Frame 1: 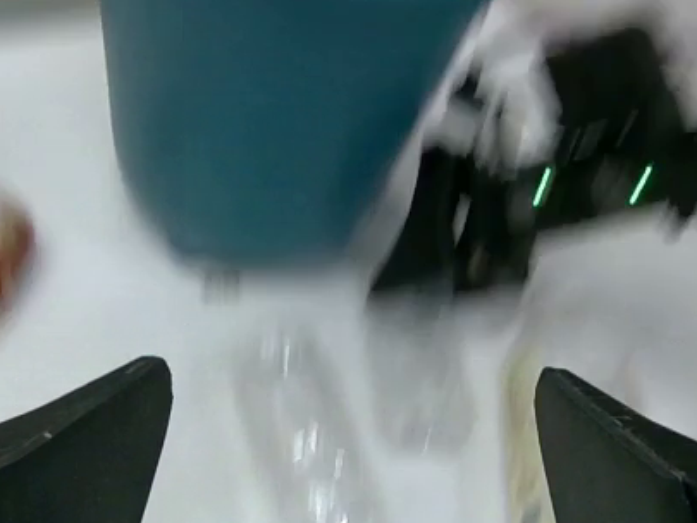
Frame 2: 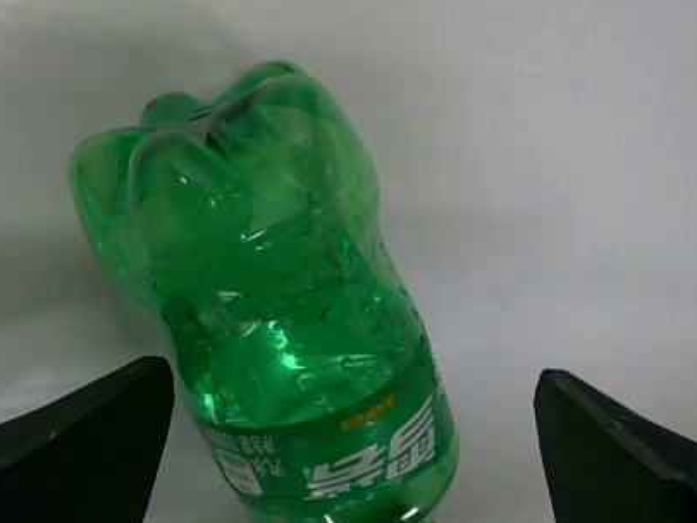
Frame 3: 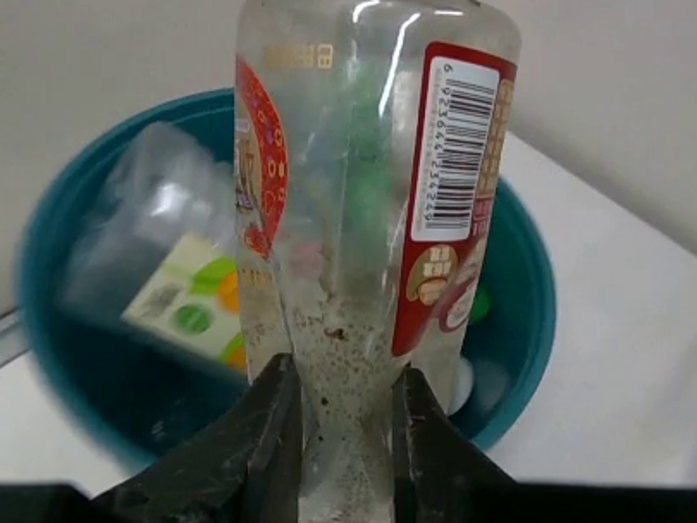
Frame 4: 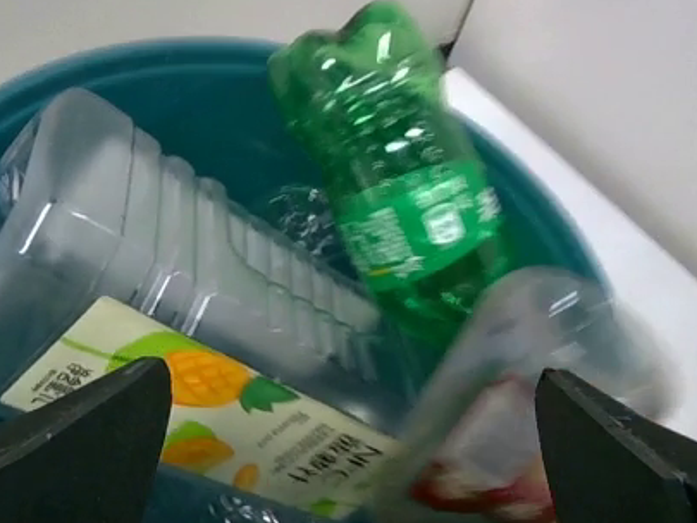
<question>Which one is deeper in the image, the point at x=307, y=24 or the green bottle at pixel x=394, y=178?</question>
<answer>point at x=307, y=24</answer>
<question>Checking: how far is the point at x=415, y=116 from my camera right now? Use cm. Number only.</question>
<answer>24.1</answer>
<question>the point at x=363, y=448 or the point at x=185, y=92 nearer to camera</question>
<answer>point at x=363, y=448</answer>
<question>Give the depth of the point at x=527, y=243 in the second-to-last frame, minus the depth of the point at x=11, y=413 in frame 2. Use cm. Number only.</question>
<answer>17.7</answer>
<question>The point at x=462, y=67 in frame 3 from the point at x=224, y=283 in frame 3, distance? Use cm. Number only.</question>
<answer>18.5</answer>
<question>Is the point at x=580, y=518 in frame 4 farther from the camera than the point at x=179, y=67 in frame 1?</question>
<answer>No.</answer>
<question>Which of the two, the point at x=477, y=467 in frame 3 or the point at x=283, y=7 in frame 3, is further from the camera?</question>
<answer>point at x=283, y=7 in frame 3</answer>
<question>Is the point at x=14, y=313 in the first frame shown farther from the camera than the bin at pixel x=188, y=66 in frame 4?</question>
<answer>Yes.</answer>
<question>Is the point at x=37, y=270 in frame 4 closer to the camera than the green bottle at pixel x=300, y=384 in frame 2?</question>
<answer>No.</answer>
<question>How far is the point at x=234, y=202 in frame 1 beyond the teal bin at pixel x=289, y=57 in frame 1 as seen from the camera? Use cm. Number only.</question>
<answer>9.8</answer>
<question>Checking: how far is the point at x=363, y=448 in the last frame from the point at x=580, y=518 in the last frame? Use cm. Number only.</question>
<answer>12.9</answer>
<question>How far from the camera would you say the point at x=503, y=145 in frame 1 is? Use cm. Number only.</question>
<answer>47.0</answer>
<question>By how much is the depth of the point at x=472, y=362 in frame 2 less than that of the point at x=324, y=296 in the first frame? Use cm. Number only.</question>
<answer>29.6</answer>
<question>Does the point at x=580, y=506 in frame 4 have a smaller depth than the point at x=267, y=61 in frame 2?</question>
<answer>Yes.</answer>
